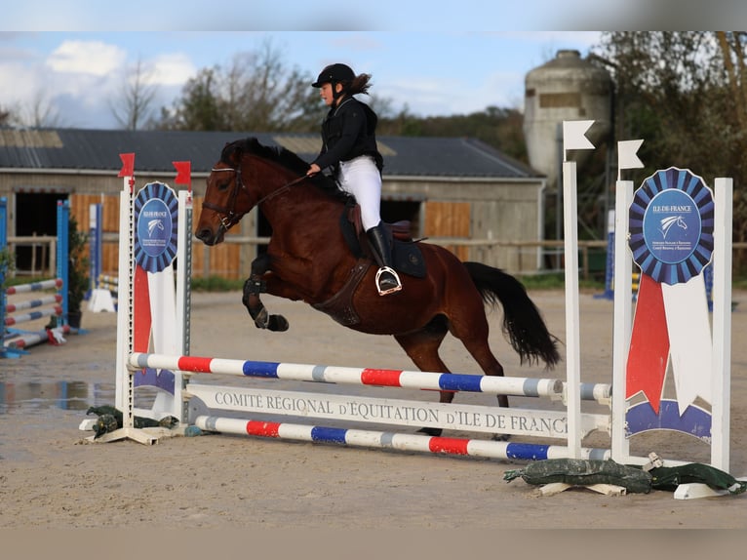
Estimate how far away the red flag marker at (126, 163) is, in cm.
1226.6
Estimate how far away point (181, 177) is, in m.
12.234
